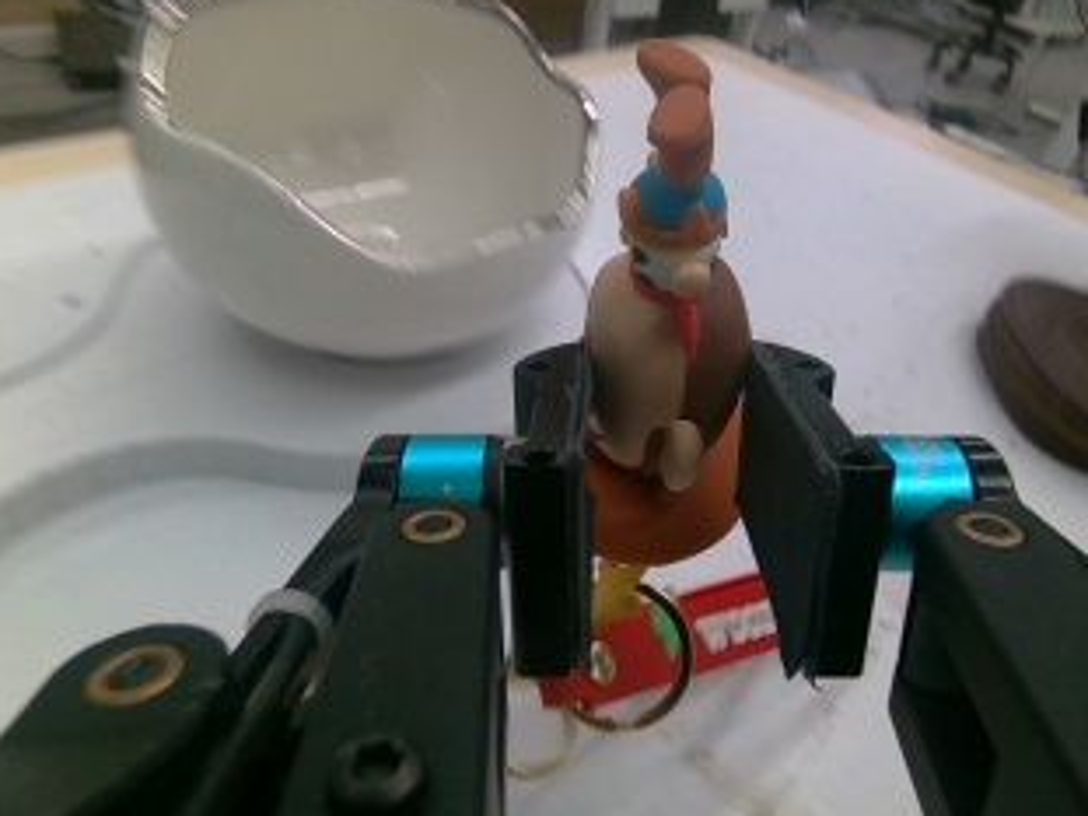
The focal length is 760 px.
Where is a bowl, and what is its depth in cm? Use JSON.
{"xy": [365, 127], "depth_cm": 28.3}
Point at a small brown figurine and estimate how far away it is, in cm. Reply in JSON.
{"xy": [666, 337], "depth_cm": 11.1}
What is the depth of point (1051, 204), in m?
0.517
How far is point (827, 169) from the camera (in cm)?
48.7
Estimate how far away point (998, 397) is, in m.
0.324
